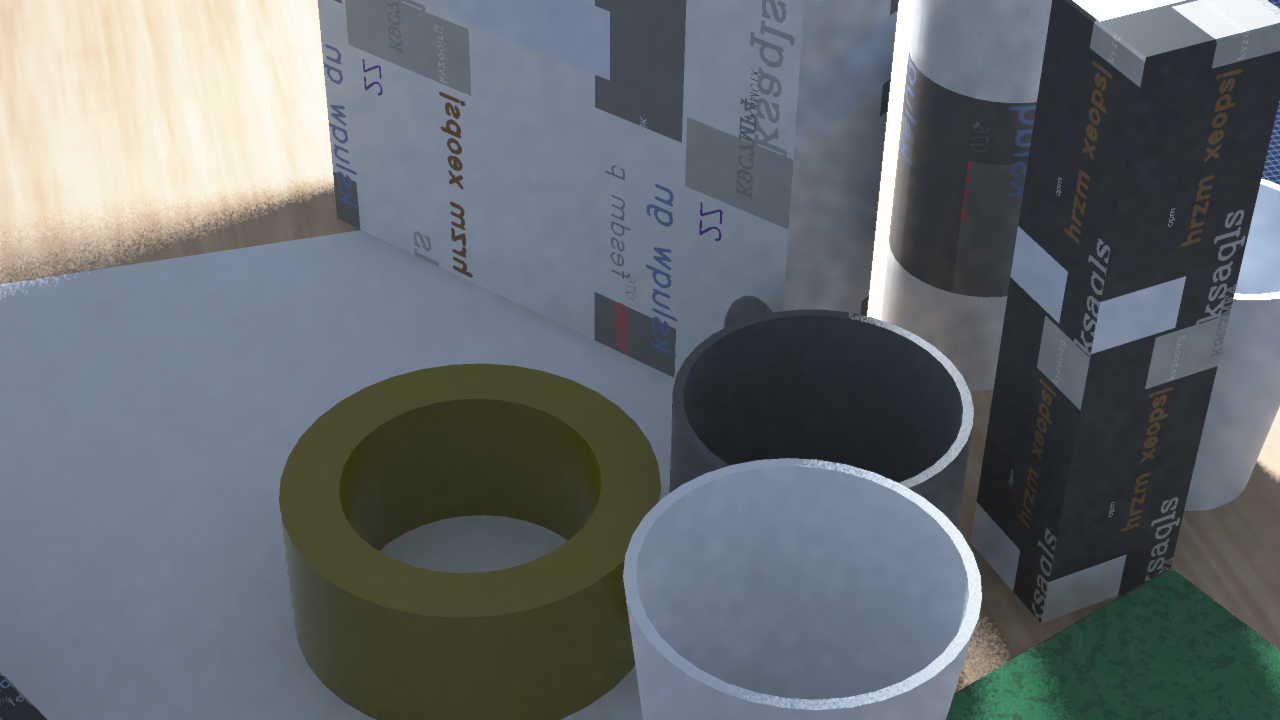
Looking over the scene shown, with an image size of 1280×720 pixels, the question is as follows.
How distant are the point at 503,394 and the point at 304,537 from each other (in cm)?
8.3

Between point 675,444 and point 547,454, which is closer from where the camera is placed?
point 675,444

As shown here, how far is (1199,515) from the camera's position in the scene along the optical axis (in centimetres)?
68.4

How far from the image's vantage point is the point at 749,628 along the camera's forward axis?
21.75 inches

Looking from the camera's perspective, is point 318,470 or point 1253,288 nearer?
point 318,470

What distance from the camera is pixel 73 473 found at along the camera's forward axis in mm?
691

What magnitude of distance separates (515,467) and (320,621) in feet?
0.29

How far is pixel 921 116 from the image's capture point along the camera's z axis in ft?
2.24

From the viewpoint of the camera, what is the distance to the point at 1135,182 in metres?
0.55

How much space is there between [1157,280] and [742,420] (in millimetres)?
140

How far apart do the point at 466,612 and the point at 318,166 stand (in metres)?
0.31

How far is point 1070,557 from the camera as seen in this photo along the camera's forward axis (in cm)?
63.1

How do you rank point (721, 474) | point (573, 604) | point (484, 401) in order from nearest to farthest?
point (721, 474)
point (573, 604)
point (484, 401)

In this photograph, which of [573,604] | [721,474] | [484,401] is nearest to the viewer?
[721,474]

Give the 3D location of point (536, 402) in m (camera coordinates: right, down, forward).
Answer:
(-0.031, 0.013, 0.648)

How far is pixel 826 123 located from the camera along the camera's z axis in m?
0.66

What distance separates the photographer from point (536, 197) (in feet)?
2.39

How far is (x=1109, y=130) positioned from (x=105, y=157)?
17.45 inches

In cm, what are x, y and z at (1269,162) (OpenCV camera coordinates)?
(70.7, -22.2, 239.5)

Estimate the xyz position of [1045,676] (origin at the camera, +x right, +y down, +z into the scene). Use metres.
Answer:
(0.113, 0.088, 0.593)

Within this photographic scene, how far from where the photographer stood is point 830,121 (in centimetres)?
65.9

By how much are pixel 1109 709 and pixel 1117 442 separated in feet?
0.25

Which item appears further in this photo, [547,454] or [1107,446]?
[547,454]
